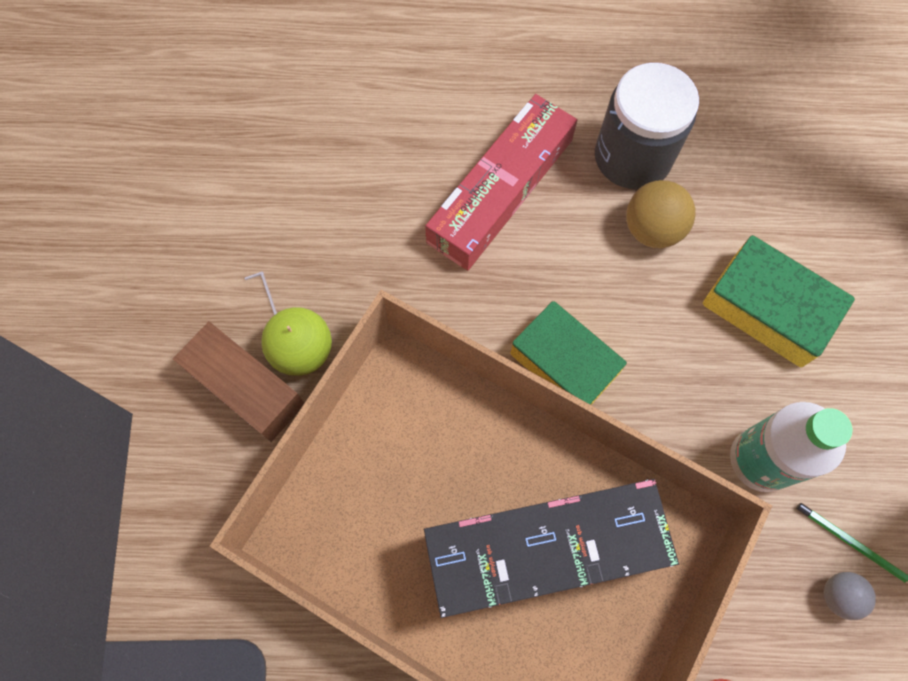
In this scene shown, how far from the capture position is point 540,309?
76.7 cm

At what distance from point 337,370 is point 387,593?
0.202 m

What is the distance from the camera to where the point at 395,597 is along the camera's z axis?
2.220ft

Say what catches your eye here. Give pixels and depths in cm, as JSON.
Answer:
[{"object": "ball", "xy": [849, 596], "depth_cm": 64.5}]

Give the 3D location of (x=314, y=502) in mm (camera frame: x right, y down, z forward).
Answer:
(-128, 148, 703)

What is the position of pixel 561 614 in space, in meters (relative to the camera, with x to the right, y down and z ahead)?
(0.094, 0.239, 0.673)

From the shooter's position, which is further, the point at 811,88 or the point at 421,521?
the point at 811,88

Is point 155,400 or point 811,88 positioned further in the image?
point 811,88

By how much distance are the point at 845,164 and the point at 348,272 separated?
1.776 feet

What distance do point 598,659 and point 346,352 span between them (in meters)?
0.343

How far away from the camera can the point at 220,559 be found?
0.689m

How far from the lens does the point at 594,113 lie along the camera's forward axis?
33.15 inches

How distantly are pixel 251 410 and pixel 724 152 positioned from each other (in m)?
0.559

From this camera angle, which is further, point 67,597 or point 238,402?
point 238,402

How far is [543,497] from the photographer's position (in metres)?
0.705

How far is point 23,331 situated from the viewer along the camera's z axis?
29.86 inches

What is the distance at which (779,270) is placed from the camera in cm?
73.8

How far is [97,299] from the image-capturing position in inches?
30.30
